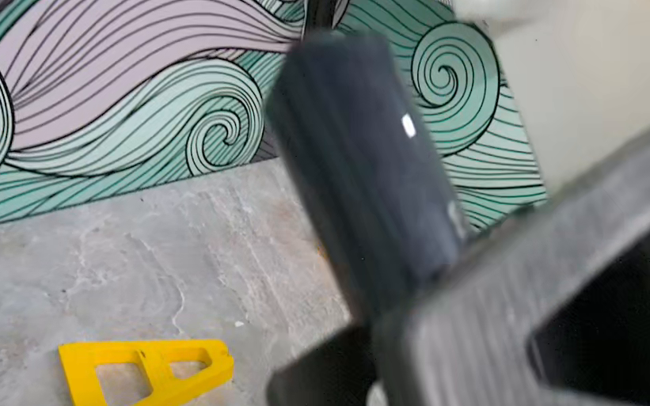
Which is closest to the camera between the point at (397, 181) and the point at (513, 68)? It looks like the point at (397, 181) is nearer.
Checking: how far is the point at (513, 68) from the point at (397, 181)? I get 8.8 cm.
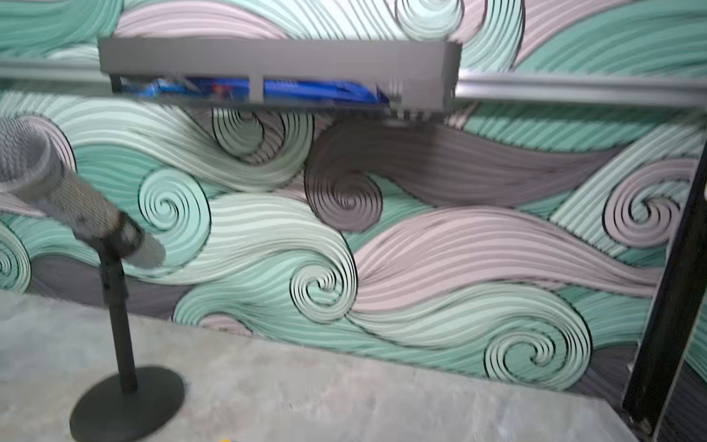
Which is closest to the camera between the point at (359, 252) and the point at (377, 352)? It looks like the point at (377, 352) is nearer.
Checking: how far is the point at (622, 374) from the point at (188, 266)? I get 70.1 cm.
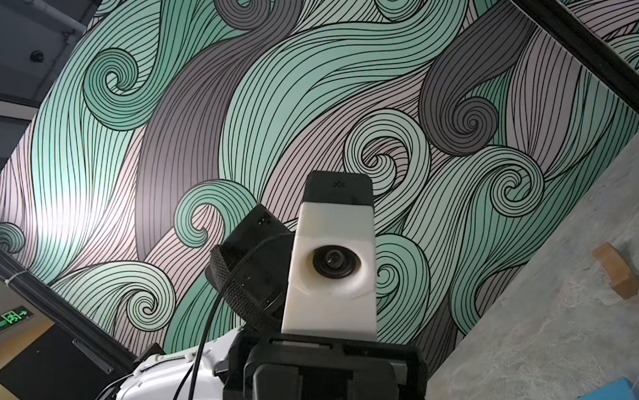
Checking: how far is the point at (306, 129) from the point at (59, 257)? I get 56.9 cm.
